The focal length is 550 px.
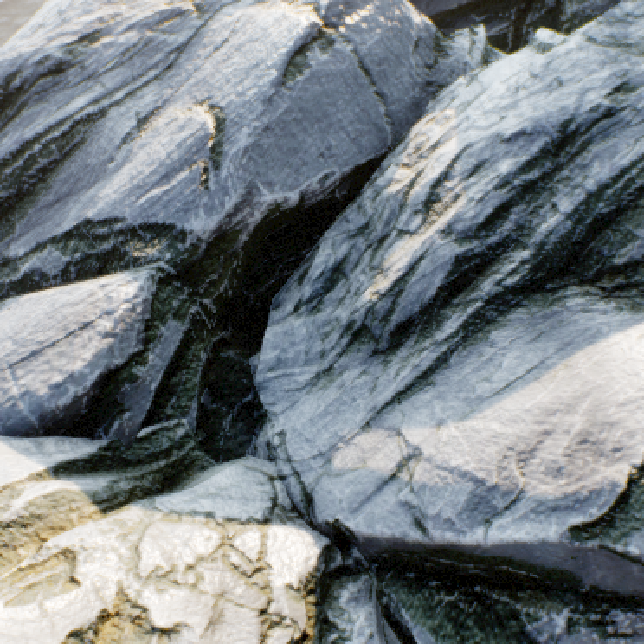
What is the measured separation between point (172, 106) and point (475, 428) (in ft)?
21.7

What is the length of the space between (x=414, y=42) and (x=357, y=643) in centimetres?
770

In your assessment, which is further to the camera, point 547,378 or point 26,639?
point 547,378

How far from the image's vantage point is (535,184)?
5.72 meters

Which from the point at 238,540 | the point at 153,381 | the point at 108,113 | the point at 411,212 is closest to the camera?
the point at 238,540

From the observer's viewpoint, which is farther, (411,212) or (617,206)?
(411,212)

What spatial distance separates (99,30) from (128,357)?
7.87 m

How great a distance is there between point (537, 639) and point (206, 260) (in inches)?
190

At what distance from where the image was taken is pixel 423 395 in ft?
16.8

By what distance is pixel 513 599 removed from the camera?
3.95 metres

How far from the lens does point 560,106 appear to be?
5.97 metres

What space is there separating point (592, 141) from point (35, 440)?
6090mm

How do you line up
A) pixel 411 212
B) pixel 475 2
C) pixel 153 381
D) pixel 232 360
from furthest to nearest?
1. pixel 475 2
2. pixel 232 360
3. pixel 411 212
4. pixel 153 381

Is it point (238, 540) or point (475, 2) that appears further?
point (475, 2)

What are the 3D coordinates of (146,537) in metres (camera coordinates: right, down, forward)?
(-1.46, 1.78, 4.38)

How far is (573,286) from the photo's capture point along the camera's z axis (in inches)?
203

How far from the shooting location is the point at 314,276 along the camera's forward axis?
7.01 metres

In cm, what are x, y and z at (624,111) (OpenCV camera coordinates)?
(283, -200, 575)

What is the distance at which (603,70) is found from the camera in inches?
245

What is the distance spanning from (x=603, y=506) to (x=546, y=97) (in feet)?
14.7

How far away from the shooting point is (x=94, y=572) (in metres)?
3.90

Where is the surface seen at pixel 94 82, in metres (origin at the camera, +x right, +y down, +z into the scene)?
(-4.05, -4.23, 9.44)

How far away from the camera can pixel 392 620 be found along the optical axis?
4840 mm
